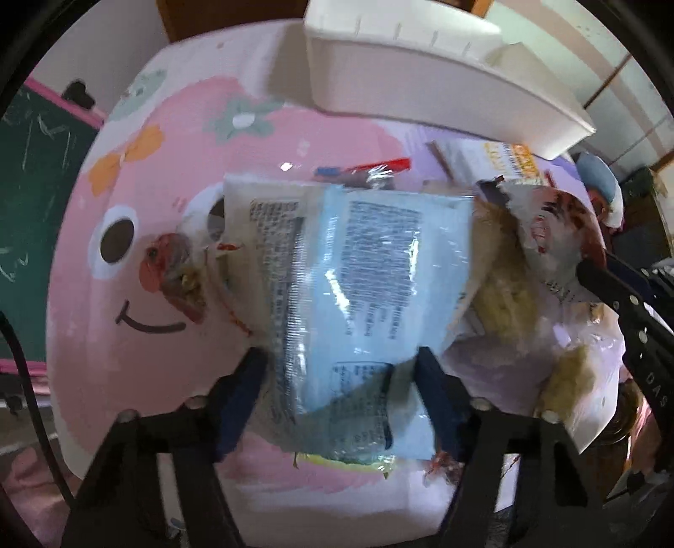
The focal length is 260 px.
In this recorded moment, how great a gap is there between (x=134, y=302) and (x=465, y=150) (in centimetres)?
28.5

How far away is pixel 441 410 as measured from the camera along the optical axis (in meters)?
0.075

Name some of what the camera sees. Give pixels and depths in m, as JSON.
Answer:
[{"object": "pale blue snack packet", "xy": [370, 274], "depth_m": 0.099}, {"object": "white bin", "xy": [442, 84], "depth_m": 0.146}, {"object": "pink bench", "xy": [168, 139], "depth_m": 0.181}]

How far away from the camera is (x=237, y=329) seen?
151 mm

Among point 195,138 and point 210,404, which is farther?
point 195,138

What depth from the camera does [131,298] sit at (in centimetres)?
14.9

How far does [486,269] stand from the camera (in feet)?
0.413

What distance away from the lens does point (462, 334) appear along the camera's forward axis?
144 mm

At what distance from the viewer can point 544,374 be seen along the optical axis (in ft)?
0.511

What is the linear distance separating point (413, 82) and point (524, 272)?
0.162 meters

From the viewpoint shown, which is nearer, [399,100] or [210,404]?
[210,404]

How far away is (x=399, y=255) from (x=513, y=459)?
201 millimetres

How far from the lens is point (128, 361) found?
0.139 metres

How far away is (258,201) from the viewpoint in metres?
0.106

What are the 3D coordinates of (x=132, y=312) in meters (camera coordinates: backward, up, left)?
(-0.147, -0.020, 0.149)

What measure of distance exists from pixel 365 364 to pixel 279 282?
0.047m

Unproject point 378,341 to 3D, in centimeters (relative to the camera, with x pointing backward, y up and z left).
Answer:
(-10.0, -2.2, -1.7)

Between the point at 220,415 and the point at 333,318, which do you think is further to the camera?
the point at 333,318
